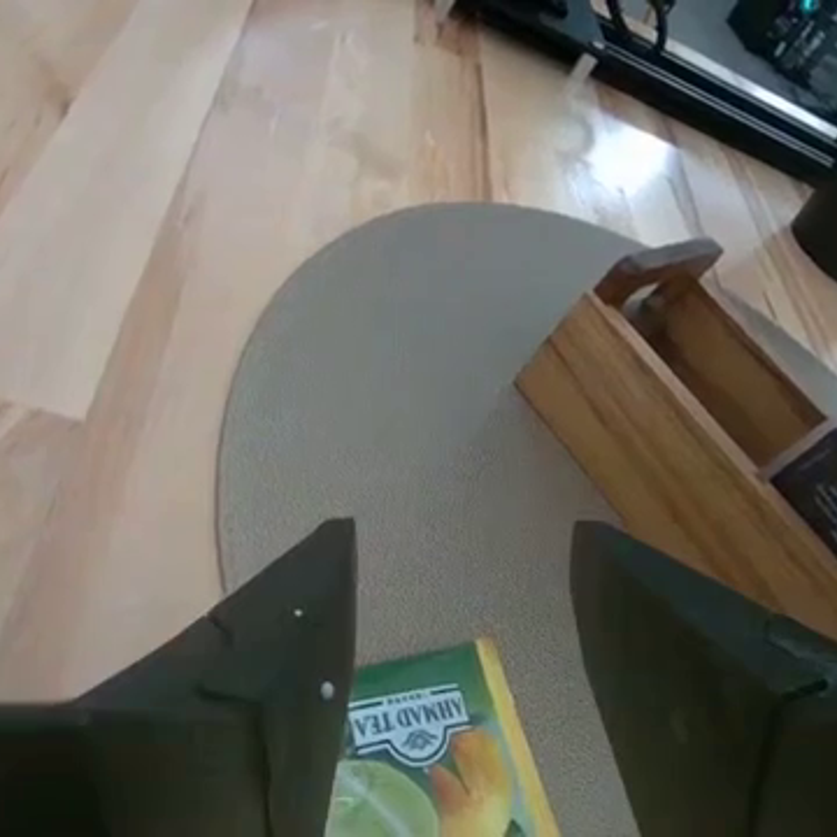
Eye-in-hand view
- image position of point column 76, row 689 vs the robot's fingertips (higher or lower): lower
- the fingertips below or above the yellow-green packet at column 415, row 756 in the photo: above
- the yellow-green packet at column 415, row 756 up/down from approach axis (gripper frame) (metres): down 0.081
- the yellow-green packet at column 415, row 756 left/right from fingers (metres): left 0.008
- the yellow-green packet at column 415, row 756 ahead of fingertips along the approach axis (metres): 0.044
